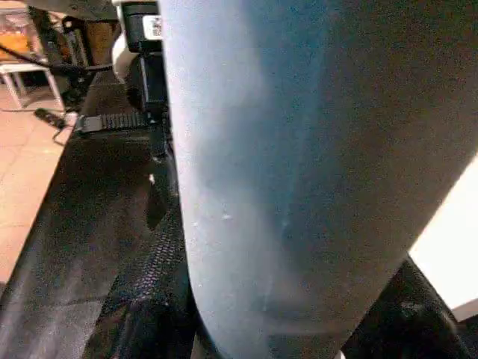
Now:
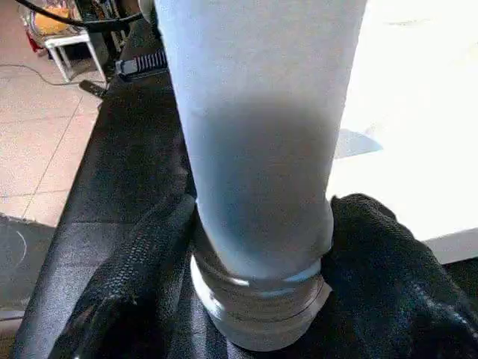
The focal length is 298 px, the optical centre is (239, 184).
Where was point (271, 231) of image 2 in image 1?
out of view
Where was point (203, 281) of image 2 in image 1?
out of view
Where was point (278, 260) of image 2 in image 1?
out of view
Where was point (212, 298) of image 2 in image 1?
out of view
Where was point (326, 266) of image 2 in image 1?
on the gripper
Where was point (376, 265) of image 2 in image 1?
on the gripper
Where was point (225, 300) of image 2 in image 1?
out of view
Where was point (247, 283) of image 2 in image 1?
out of view
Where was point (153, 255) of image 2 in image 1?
on the gripper
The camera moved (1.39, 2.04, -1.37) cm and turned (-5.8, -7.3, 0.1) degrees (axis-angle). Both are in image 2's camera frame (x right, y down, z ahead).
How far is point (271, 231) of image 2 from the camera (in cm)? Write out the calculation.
In image 1: out of view, so can't triangulate
Depth ≈ 7.7 cm
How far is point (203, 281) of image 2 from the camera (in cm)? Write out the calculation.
In image 1: out of view, so can't triangulate
Depth ≈ 9.9 cm
